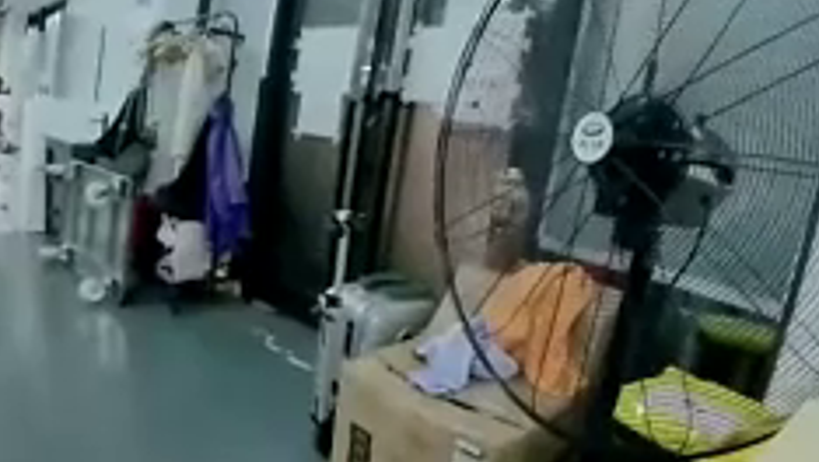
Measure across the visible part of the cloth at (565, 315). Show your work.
Real span ≈ 28.7 cm
Endpoints: (516, 356), (597, 290)
Span in the image = √((597 - 516)² + (356 - 290)²) = 104 px
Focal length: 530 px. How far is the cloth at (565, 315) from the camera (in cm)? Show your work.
Distance from the camera = focal length · real span / span in the image = 530 · 28.7 / 104 = 146.3 cm
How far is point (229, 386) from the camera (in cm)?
191.9
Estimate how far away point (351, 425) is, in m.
1.23
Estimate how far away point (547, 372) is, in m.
1.30
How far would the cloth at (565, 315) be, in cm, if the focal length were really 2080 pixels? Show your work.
Distance from the camera = focal length · real span / span in the image = 2080 · 28.7 / 104 = 574.0 cm
